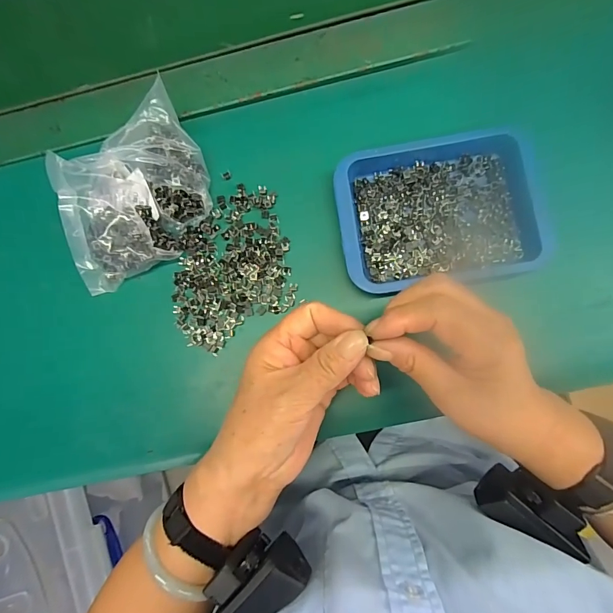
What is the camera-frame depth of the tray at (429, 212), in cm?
32.0
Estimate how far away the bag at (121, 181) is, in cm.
31.8
